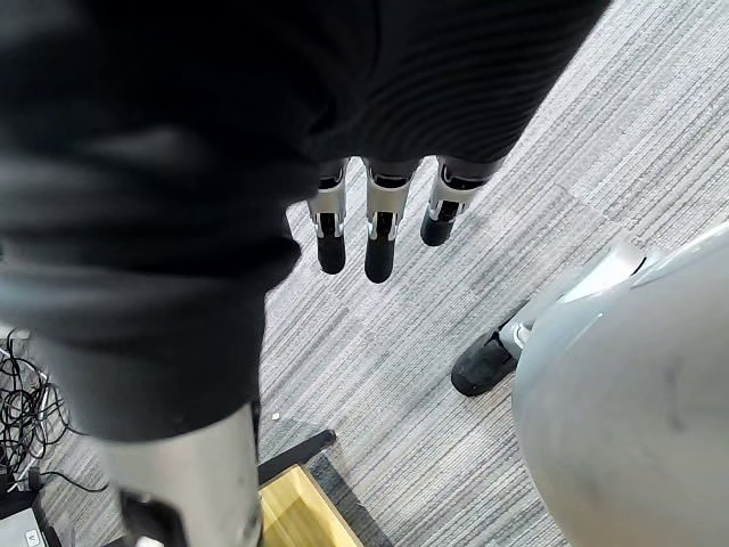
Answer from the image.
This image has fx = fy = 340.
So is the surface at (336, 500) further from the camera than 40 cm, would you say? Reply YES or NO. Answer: YES
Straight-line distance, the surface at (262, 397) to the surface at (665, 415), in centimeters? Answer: The distance is about 63.3 cm.
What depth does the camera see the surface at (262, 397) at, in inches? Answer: 25.1 in or so.
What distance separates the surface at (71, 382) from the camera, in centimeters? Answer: Estimated at 4.9 cm.
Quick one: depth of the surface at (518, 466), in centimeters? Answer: The surface at (518, 466) sits about 47.4 cm away.
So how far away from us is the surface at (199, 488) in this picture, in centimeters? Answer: Depth: 5.8 cm.
